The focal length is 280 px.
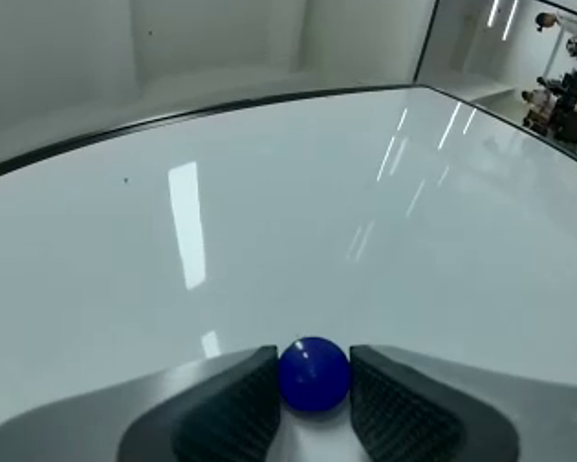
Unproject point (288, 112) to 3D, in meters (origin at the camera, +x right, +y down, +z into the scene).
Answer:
(-0.002, -0.152, 0.338)

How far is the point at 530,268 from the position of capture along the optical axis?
0.576ft

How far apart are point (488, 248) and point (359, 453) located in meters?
0.179

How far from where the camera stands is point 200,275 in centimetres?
14.7

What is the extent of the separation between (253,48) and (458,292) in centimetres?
258.7

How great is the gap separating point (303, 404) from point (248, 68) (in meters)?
2.618

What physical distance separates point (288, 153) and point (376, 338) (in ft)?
0.613

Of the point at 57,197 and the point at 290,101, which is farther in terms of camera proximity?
the point at 290,101

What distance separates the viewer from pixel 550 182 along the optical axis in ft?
1.042

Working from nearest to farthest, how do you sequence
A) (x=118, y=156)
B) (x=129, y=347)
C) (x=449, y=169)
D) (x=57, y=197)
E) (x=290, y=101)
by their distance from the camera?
(x=129, y=347) → (x=57, y=197) → (x=118, y=156) → (x=449, y=169) → (x=290, y=101)

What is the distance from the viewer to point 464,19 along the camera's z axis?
1.717m

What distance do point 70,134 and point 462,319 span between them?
1.729m

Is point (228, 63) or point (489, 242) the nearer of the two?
point (489, 242)

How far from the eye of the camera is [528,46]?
73.46 inches

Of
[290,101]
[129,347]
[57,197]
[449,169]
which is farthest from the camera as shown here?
[290,101]

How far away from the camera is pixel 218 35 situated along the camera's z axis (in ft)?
6.059

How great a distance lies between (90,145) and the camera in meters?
0.231

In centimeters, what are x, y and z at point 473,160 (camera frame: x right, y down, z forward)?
(24.7, -9.3, 31.6)

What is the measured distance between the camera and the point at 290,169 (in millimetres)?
235

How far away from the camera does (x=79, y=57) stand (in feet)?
3.867

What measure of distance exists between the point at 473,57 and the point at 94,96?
3.251m

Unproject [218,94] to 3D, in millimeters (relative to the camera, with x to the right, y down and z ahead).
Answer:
(-492, -934, 1765)

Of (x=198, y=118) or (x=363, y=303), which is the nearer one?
(x=363, y=303)
